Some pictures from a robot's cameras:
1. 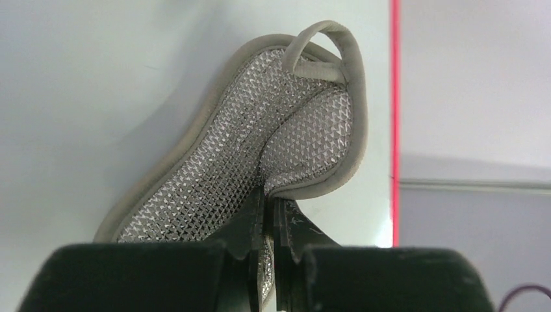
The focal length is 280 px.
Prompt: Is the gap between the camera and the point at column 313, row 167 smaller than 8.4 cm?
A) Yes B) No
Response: B

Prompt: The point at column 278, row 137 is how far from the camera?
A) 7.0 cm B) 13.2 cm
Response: B

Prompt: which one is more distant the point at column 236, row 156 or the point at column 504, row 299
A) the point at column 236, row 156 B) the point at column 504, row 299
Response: B

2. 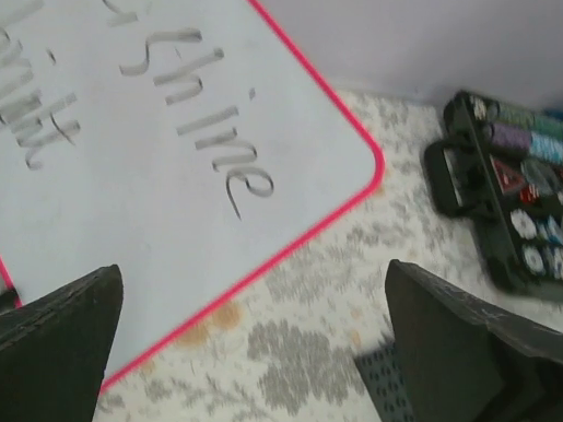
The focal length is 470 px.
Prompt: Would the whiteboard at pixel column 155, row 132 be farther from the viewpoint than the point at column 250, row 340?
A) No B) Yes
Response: A

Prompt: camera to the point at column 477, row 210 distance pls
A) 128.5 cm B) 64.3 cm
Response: B

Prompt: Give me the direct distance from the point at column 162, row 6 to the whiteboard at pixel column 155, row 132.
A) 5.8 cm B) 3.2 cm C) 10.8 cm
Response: C

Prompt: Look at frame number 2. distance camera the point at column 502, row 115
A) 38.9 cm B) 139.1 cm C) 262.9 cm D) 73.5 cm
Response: D

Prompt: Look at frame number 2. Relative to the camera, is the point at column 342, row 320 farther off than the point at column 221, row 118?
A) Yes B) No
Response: A

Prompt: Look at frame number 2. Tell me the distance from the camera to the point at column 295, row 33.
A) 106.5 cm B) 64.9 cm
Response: B

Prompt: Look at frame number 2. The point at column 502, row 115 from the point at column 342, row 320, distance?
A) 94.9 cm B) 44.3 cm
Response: B

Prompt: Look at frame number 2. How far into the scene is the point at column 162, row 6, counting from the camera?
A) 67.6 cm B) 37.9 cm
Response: B

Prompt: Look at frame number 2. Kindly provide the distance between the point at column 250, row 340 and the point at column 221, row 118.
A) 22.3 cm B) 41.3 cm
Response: A

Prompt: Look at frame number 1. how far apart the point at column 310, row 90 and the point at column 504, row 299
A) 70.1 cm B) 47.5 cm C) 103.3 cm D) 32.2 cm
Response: C

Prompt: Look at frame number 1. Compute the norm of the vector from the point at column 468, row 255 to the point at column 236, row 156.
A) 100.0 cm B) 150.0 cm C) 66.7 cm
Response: A

